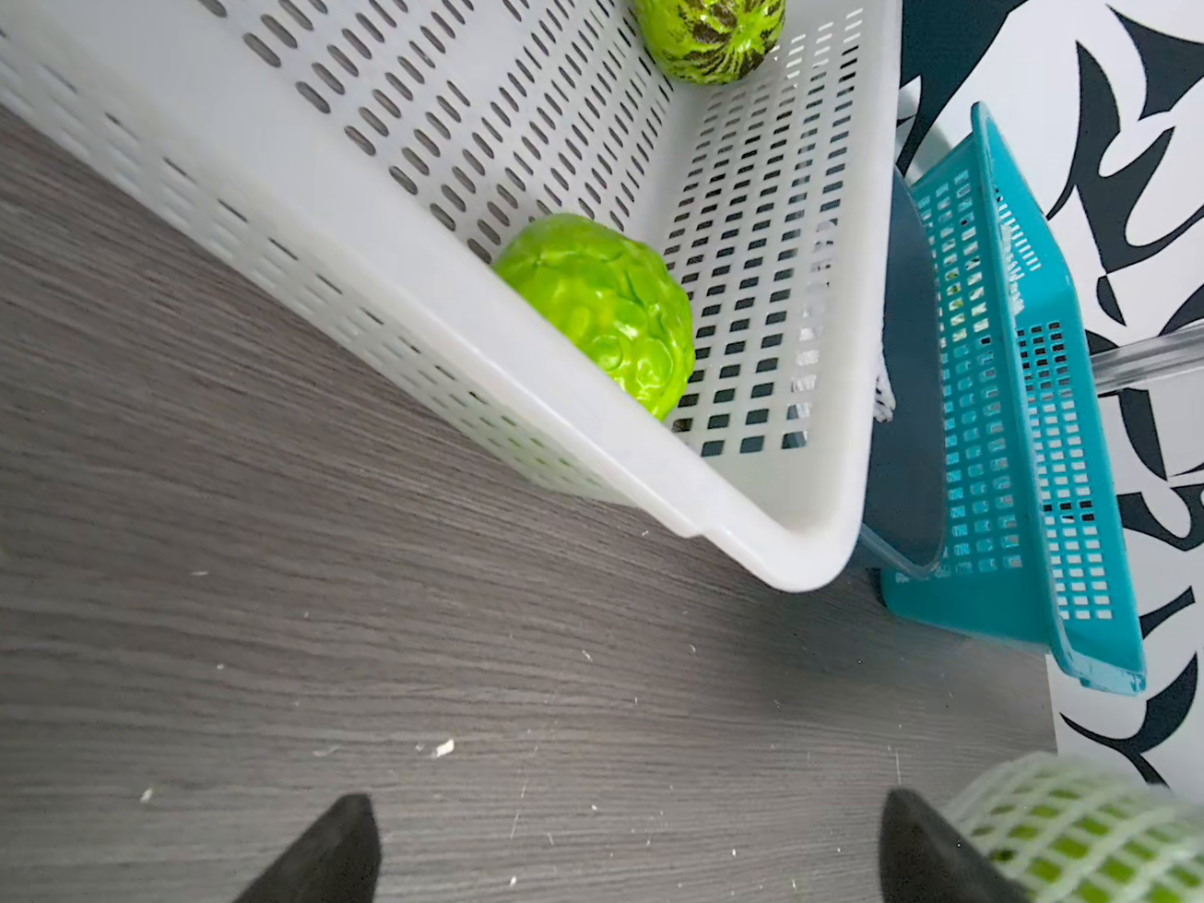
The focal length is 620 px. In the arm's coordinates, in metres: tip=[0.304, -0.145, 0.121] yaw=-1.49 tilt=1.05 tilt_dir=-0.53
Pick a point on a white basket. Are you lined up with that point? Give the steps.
White basket: at (345, 105)
Where the gripper would land if lowered straight down: (341, 775)
Offset right in the image ≈ -0.028 m
Offset up in the image ≈ 0.188 m
Image right, in the arm's axes = (cos(yaw), sin(yaw)) = (cos(-1.49), sin(-1.49)) = (0.081, -0.997)
Image up, in the arm's axes = (-sin(yaw), cos(yaw)) = (0.997, 0.081)
Move = offset right × image right + offset up × image up = -0.028 × (0.081, -0.997) + 0.188 × (0.997, 0.081) = (0.185, 0.043) m
Target = tip + move = (0.304, -0.145) + (0.185, 0.043) = (0.489, -0.102) m
Length of the move = √(0.185² + 0.043²) = 0.190 m
Lined up (within 0.02 m)? 0.190 ≥ 0.02, so no
